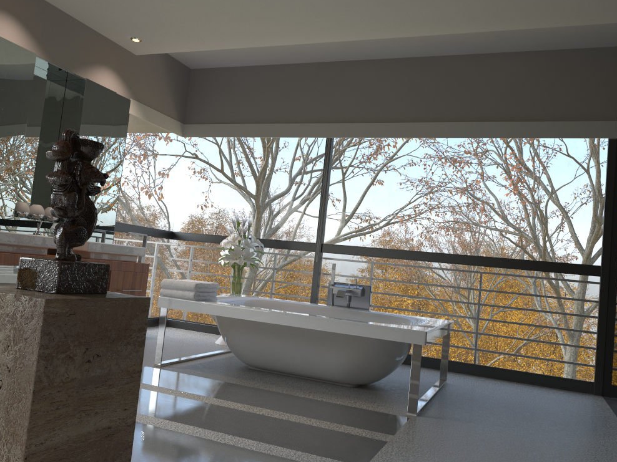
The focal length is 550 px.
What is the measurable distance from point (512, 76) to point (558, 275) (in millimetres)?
13891

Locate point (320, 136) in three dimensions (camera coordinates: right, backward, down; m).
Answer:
(0.13, -5.75, -0.99)

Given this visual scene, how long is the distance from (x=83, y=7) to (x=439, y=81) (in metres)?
3.26

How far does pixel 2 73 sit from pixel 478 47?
13.2ft

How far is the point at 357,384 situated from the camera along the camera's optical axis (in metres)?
3.99

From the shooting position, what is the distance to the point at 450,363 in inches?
201

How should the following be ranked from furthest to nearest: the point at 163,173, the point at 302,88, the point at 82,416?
1. the point at 163,173
2. the point at 302,88
3. the point at 82,416

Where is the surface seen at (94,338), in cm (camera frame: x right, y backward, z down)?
(-47, -120, 24)

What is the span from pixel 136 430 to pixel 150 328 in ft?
11.9

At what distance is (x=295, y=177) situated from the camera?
781 inches

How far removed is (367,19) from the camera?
430 cm

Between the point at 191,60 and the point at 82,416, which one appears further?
the point at 191,60

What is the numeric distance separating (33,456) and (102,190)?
14.6 ft

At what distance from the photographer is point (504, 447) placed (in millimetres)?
2847

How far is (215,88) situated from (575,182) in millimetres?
4439

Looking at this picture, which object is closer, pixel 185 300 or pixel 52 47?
pixel 185 300

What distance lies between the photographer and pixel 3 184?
424cm

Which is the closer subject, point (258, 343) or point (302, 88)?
point (258, 343)

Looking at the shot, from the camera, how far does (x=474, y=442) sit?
2883 mm

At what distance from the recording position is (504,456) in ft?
8.83

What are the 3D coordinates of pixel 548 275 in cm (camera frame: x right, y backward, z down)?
(691, -1599, 129)

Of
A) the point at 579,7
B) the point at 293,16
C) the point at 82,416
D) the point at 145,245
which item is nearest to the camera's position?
the point at 82,416

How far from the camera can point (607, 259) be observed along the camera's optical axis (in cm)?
470
